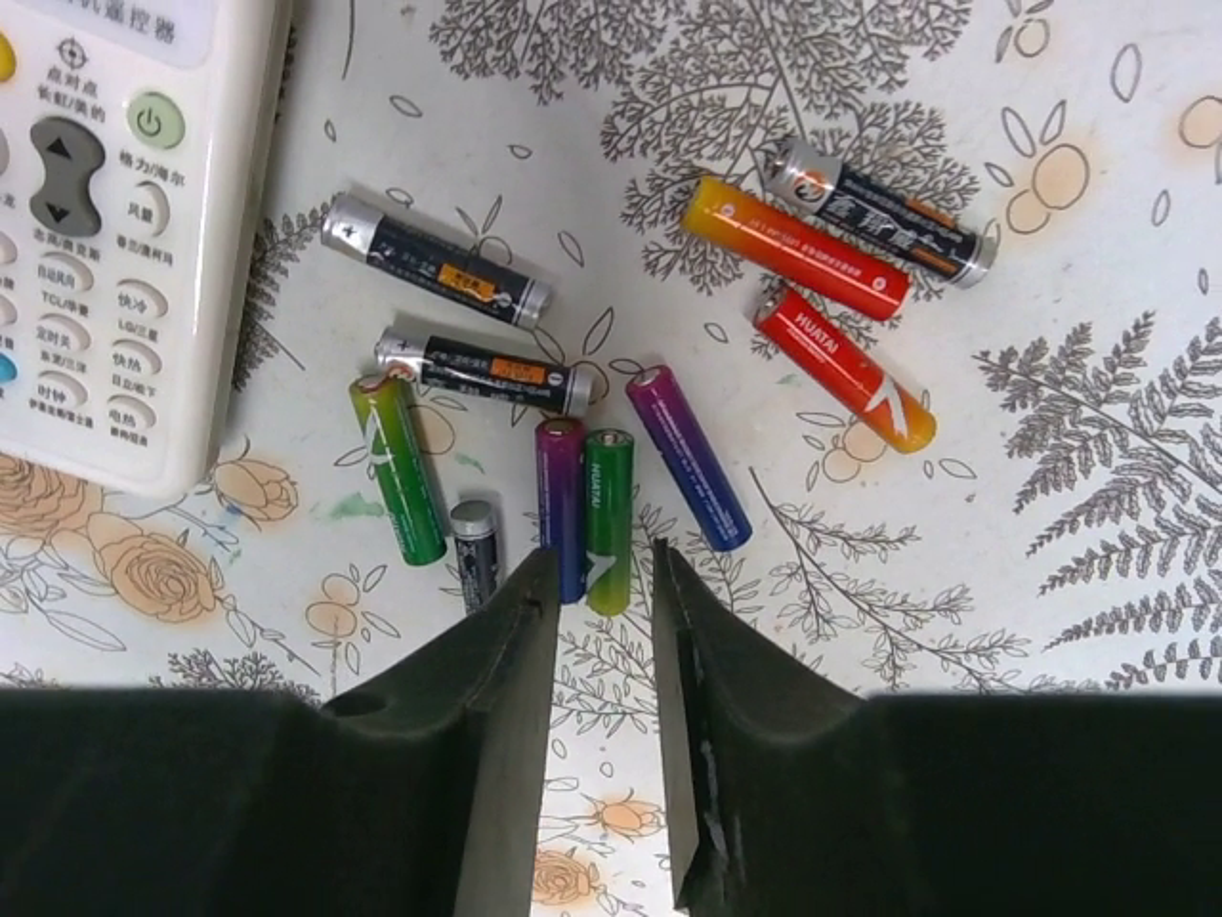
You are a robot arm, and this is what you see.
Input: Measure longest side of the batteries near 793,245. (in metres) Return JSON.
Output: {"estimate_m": 0.043}
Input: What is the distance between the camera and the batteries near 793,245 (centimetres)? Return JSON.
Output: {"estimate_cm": 13.3}
